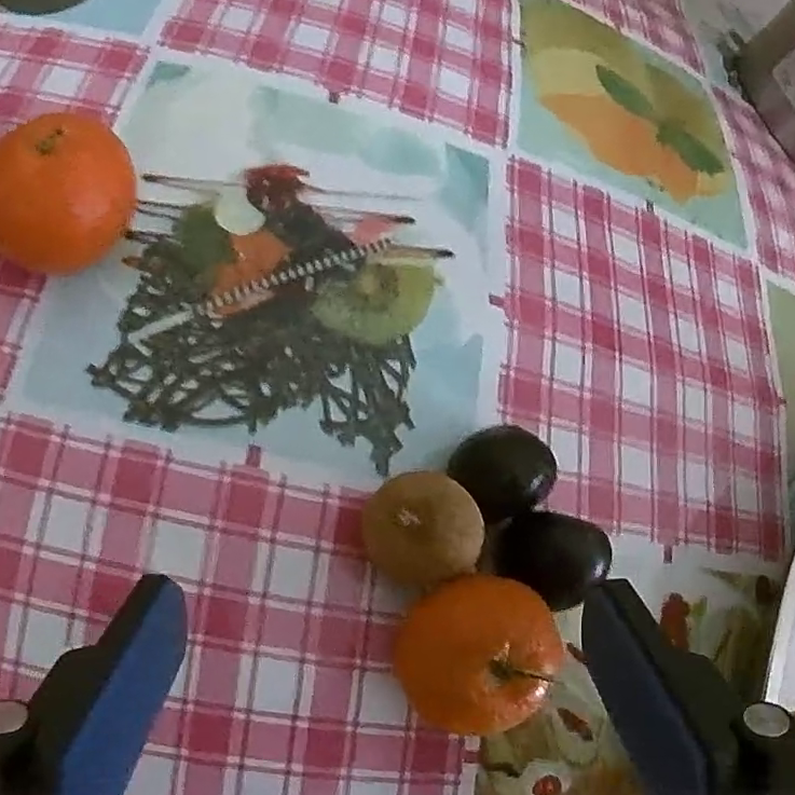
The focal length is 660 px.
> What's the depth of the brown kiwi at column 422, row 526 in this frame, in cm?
13.6 centimetres.
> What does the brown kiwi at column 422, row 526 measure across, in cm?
2.6 centimetres.
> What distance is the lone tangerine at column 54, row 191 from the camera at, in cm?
12.5 centimetres.
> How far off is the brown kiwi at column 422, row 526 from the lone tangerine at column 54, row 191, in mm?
107 millimetres.
